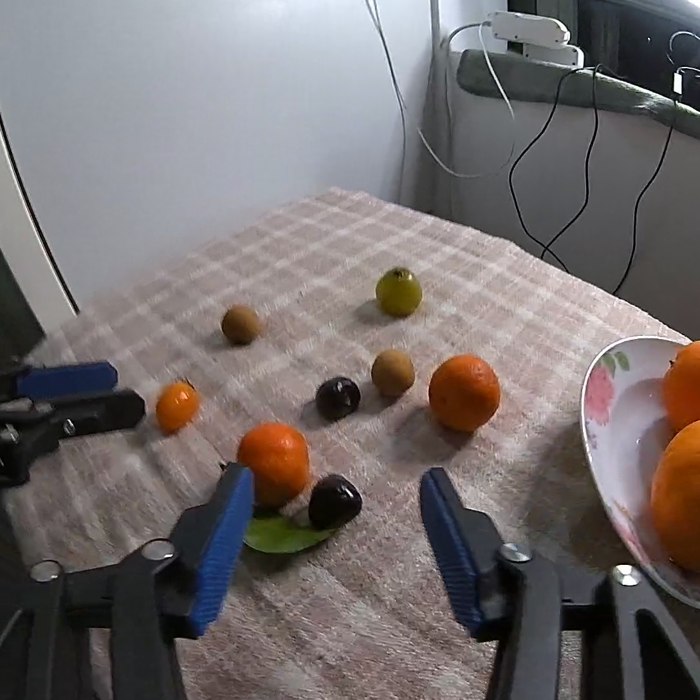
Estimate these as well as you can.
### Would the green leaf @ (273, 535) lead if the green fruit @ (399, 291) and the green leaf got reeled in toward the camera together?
Yes

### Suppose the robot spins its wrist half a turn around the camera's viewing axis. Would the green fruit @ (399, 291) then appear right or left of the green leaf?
Left

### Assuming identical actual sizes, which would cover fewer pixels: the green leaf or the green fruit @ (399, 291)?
The green fruit

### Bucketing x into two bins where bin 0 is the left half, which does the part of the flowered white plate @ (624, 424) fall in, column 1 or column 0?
Column 1

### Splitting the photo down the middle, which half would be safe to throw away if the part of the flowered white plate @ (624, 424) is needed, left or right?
Left

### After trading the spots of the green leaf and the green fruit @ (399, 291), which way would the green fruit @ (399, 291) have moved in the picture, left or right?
Left

